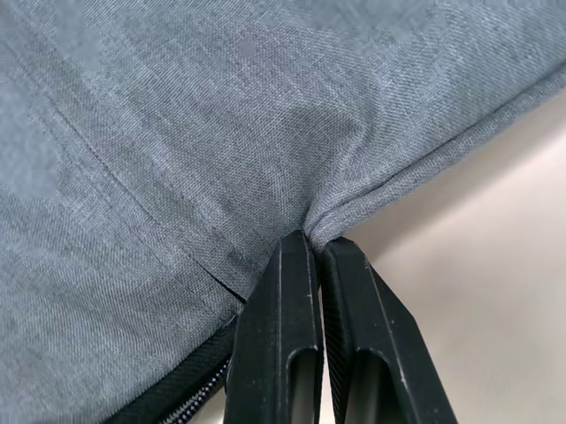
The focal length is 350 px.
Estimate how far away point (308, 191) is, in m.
0.091
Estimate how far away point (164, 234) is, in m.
0.093
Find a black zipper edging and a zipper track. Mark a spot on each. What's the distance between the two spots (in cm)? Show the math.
Black zipper edging: at (183, 390), depth ~ 8.3 cm
Zipper track: at (207, 390), depth ~ 8.4 cm
Gap across the image ~ 0.6 cm
Depth gap = 8.4 - 8.3 = 0.1 cm
Total distance = sqrt(gap across the image**2 + depth gap**2) = sqrt(0.6**2 + 0.1**2) = 0.6 cm
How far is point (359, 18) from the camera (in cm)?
8.5
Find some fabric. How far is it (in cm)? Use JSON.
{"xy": [178, 134], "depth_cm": 9.2}
